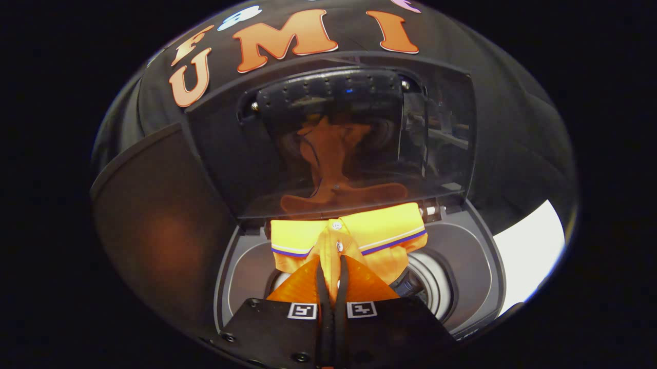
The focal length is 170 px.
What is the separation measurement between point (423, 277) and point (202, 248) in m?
0.347

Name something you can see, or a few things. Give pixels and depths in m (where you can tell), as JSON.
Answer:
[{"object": "orange-yellow polo shirt", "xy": [354, 237]}, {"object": "top-loading washing machine", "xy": [462, 251], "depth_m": 0.160}, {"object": "dark panel", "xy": [159, 225]}, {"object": "dark see-through lid", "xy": [333, 138]}]

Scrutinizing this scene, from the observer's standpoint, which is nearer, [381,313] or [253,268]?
[381,313]

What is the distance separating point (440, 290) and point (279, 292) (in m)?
0.226

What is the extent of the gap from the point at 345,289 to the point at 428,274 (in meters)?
0.200

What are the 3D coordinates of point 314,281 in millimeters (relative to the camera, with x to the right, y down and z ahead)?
(-12, 68, 96)

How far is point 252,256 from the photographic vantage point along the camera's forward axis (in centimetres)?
19.3

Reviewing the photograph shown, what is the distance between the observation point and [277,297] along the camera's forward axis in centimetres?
7.4

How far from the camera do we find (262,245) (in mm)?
198

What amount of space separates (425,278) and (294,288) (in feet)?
0.723

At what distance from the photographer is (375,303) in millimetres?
64

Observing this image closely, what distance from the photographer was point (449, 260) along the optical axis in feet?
0.590

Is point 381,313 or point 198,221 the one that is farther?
point 198,221

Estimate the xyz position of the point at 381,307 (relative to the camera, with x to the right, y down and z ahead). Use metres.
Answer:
(0.024, 0.065, 0.060)

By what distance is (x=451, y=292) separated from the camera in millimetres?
149

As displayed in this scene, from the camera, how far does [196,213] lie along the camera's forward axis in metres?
0.198

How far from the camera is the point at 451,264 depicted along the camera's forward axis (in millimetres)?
173
